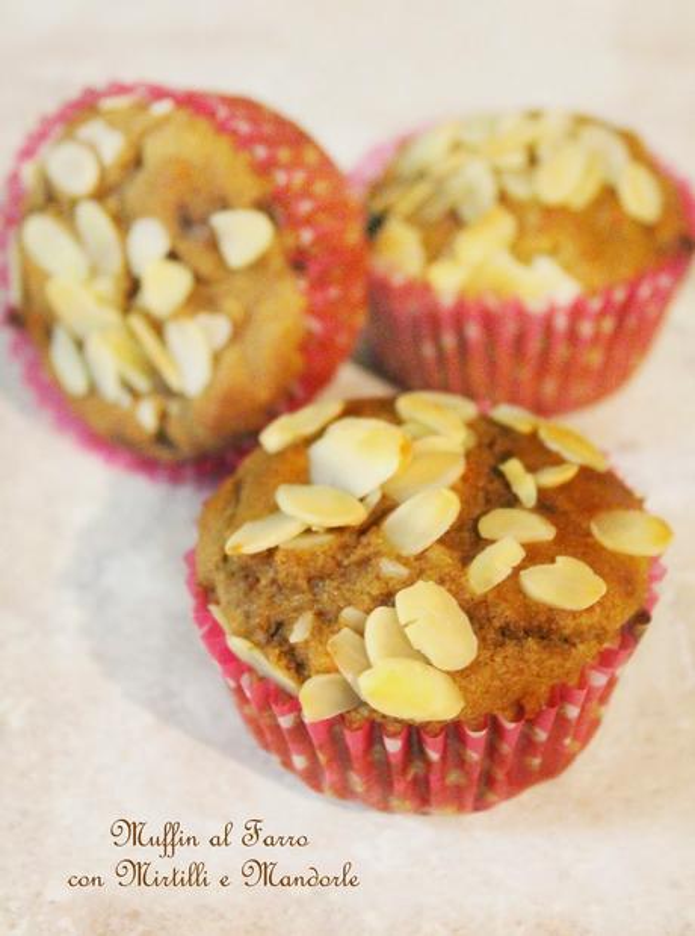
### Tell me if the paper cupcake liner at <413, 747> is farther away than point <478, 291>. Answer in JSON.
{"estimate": false}

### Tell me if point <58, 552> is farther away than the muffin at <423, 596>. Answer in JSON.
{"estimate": true}

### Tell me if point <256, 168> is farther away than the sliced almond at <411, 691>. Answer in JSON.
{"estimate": true}

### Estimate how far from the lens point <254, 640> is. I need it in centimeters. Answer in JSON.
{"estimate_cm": 27.8}

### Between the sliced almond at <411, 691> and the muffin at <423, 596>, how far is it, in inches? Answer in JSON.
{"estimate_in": 0.6}

